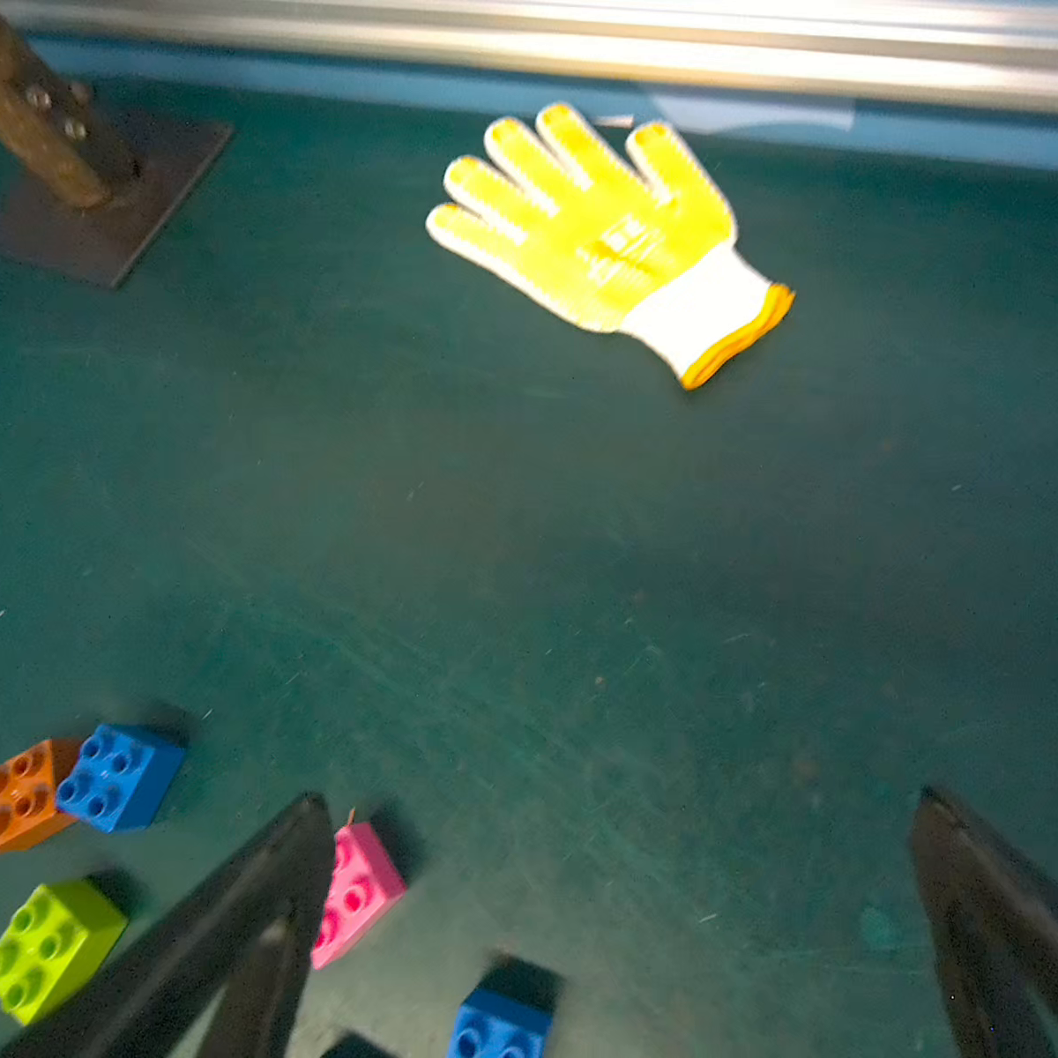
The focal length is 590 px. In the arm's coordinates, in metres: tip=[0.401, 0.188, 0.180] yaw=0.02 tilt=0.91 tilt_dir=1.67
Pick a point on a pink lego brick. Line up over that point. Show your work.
Pink lego brick: pixel (365, 890)
Going straight down, the gripper lands at: (658, 837)
Offset right in the picture ≈ -0.112 m
Offset up in the picture ≈ -0.019 m
Picture right, in the arm's axes = (cos(yaw), sin(yaw)) = (cos(0.02), sin(0.02)) = (1.000, 0.020)
Picture up, in the arm's axes = (-sin(yaw), cos(yaw)) = (-0.020, 1.000)
Move = offset right × picture right + offset up × picture up = -0.112 × (1.000, 0.020) + (-0.019) × (-0.020, 1.000) = (-0.112, -0.021) m
New position = tip + move = (0.401, 0.188) + (-0.112, -0.021) = (0.289, 0.167) m
Distance to move = √((-0.112)² + (-0.021)²) = 0.114 m
Lined up already (within 0.02 m)? 0.114 ≥ 0.02, so no
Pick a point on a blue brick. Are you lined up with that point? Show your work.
Blue brick: pixel (112, 791)
Going straight down, the gripper lands at: (658, 837)
Offset right in the picture ≈ -0.233 m
Offset up in the picture ≈ 0.014 m
Picture right, in the arm's axes = (cos(yaw), sin(yaw)) = (cos(0.02), sin(0.02)) = (1.000, 0.020)
Picture up, in the arm's axes = (-sin(yaw), cos(yaw)) = (-0.020, 1.000)
Move = offset right × picture right + offset up × picture up = -0.233 × (1.000, 0.020) + 0.014 × (-0.020, 1.000) = (-0.233, 0.009) m
New position = tip + move = (0.401, 0.188) + (-0.233, 0.009) = (0.168, 0.197) m
Distance to move = √((-0.233)² + 0.009²) = 0.233 m
Lined up (within 0.02 m)? 0.233 ≥ 0.02, so no
